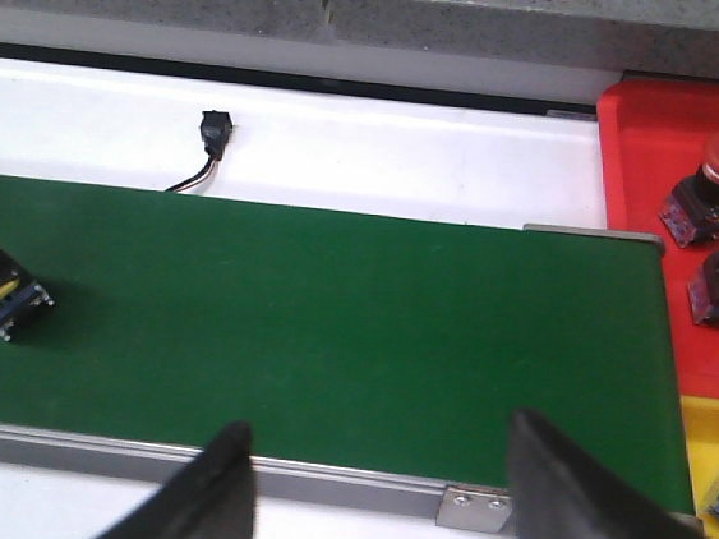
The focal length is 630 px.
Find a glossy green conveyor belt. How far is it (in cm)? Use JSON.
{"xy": [379, 344], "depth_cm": 31.9}
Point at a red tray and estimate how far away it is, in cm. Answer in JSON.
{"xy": [657, 124], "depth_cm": 48.2}
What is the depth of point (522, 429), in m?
0.105
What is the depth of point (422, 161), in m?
0.476
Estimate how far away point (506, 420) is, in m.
0.297
